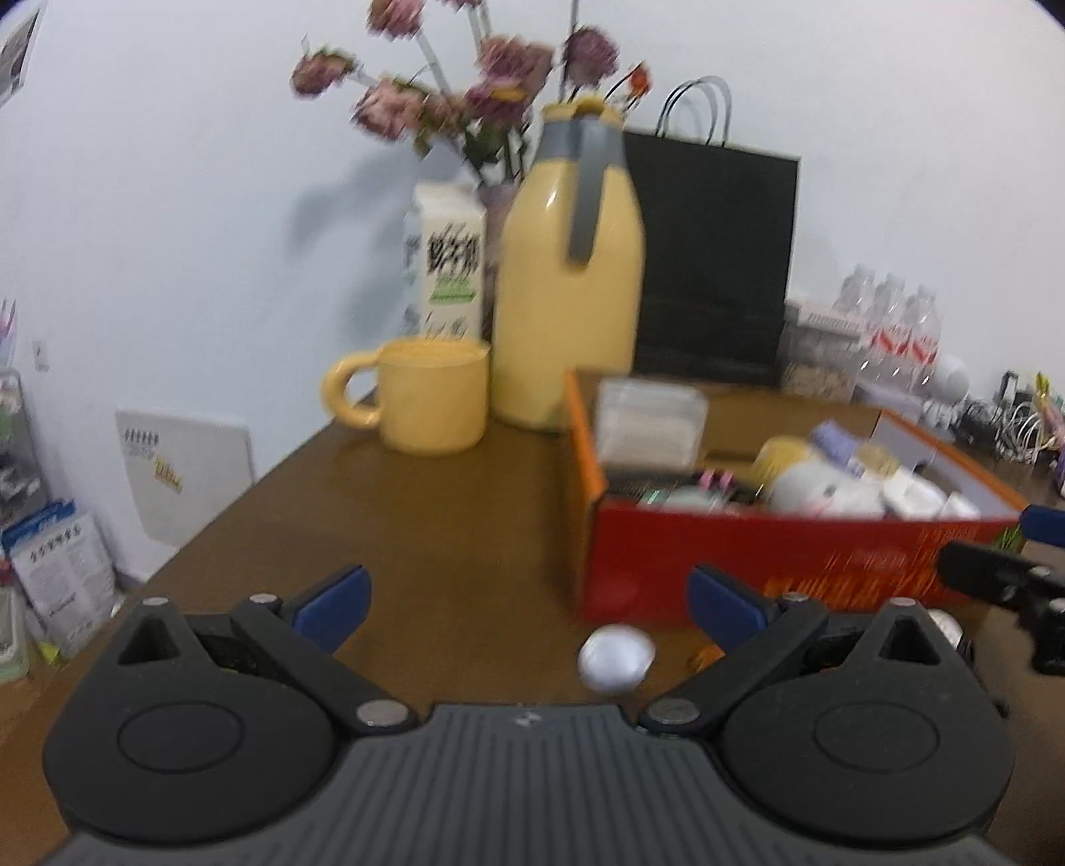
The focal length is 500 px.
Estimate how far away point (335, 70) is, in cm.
42.0
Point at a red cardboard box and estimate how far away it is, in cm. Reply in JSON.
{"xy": [634, 557], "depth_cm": 20.1}
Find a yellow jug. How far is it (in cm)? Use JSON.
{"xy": [571, 262], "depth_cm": 39.7}
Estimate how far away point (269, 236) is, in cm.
67.0
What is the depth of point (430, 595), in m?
0.239
